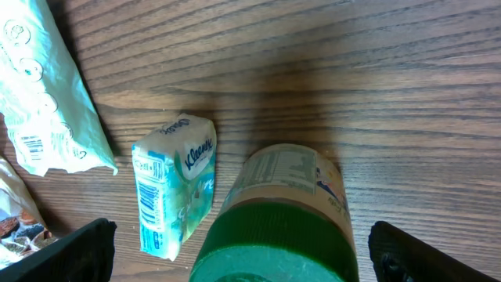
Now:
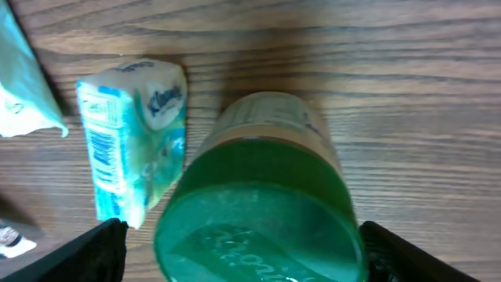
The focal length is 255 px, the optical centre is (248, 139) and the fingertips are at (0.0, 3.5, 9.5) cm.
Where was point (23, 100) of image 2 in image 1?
[87, 148]
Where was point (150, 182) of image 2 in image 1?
[185, 221]
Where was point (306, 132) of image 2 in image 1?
[316, 192]
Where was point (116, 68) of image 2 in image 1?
[160, 130]
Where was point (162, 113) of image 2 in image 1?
[196, 165]
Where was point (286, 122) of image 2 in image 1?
[298, 182]
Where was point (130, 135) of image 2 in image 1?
[170, 188]
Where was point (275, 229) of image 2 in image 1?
[286, 280]
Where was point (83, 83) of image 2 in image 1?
[136, 147]
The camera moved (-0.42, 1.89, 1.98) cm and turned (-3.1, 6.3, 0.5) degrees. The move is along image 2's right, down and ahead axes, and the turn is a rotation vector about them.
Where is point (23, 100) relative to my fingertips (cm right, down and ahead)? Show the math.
In image 1: (87, 148)
Lens distortion: small
Corrected for the turn = (87, 148) rotated by (3.1, -6.3, -0.5) degrees = (45, 136)
Parallax in y = 136 − 100 = 36 px
Pixels from centre = 136 − 139 = -3 px
Depth = (focal length × move down − pixels from centre × move ahead) ÷ parallax = (255 × 1.89 − (-3) × 1.98) ÷ 36 = (481.95 − (-5.94)) ÷ 36 = 487.89 ÷ 36 = 13.6 cm
Right of the camera ≈ -12.2 cm
Down from the camera ≈ -2.1 cm
From the fingertips = (right, down, depth) − fingertips = (-12.2, -2.1, 13.6) − (0.0, 3.5, 9.5) = (-12.2, -5.6, 4.1) cm
If I closed now, would that point be between the fingertips? no
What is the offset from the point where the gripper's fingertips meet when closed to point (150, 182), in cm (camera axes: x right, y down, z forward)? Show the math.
In image 1: (185, 221)
Lens distortion: small
Corrected for the turn = (185, 221) rotated by (3.1, -6.3, -0.5) degrees = (156, 209)
Parallax in y = 209 − 182 = 27 px
Pixels from centre = 209 − 139 = 70 px
Depth = (focal length × move down − pixels from centre × move ahead) ÷ parallax = (255 × 1.89 − 70 × 1.98) ÷ 27 = (481.95 − 138.6) ÷ 27 = 343.35 ÷ 27 = 12.7 cm
Right of the camera = (x − centre x) × depth ÷ focal length = (150 − 248) × 12.7 ÷ 255 = -4.9 cm
Down from the camera = (y − centre y) × depth ÷ focal length = (182 − 139) × 12.7 ÷ 255 = 2.1 cm
From the fingertips = (right, down, depth) − fingertips = (-4.9, 2.1, 12.7) − (0.0, 3.5, 9.5) = (-4.9, -1.4, 3.2) cm
If I closed now, would that point be between the fingertips? no
